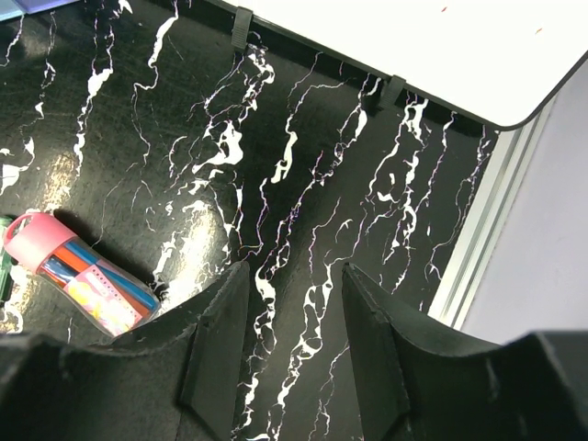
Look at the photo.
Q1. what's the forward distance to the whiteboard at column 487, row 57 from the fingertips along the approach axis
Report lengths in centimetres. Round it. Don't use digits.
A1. twenty-three centimetres

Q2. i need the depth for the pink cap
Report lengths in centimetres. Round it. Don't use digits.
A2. twenty-eight centimetres

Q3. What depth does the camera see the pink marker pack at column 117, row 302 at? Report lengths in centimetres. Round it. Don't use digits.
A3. twenty-nine centimetres

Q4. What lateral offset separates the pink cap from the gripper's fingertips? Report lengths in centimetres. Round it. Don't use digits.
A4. left: twenty centimetres

